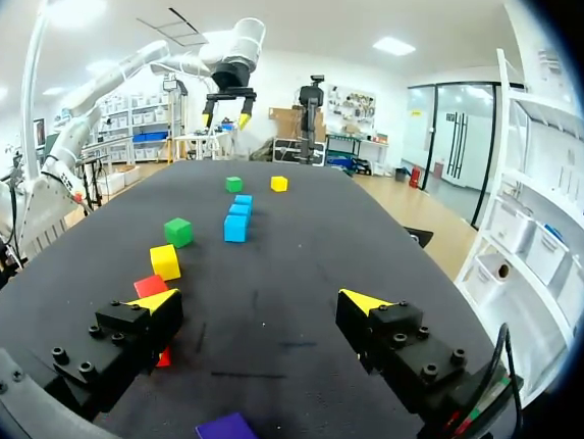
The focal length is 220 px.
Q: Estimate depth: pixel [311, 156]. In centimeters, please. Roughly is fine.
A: The distance from the camera to pixel [311, 156] is 283 cm.
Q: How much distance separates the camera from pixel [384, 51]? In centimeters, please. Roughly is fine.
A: The range from the camera to pixel [384, 51] is 315 cm.
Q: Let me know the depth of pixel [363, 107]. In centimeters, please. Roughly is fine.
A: The estimated depth of pixel [363, 107] from the camera is 428 cm.
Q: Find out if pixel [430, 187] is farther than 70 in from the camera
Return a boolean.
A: True
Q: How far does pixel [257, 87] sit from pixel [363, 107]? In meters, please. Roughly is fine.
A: The 3D distance between pixel [363, 107] and pixel [257, 87] comes to 2.41 m.
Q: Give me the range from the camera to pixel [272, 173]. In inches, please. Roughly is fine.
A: Pixel [272, 173] sits 27 in from the camera.
